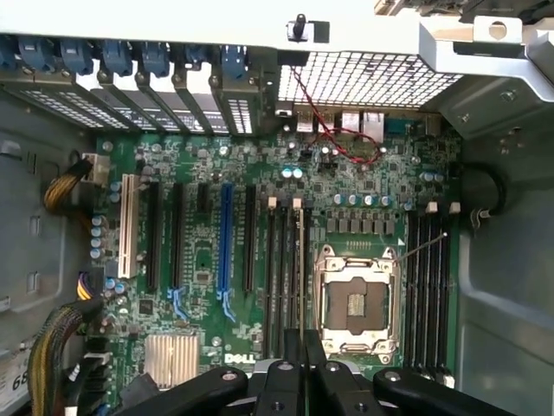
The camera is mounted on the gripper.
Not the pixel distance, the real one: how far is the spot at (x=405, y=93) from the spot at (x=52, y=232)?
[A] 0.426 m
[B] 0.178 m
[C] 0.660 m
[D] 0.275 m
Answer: D
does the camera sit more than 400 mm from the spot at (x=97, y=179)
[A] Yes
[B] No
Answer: B
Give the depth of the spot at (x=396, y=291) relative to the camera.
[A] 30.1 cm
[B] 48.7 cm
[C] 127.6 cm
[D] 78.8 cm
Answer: A
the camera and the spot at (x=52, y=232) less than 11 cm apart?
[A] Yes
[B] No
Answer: B
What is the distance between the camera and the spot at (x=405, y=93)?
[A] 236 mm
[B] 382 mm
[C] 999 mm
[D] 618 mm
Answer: A
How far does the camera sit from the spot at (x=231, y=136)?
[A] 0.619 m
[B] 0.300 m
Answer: B
